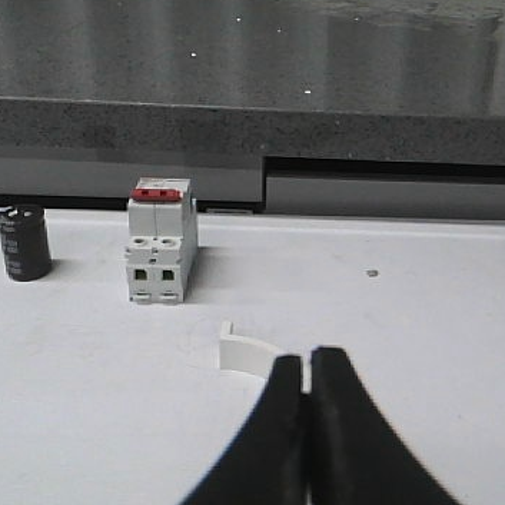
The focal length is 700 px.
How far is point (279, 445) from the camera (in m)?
0.084
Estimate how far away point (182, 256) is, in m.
0.460
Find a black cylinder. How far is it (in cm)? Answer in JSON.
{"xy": [20, 223], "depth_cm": 47.1}
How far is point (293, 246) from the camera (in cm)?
54.5
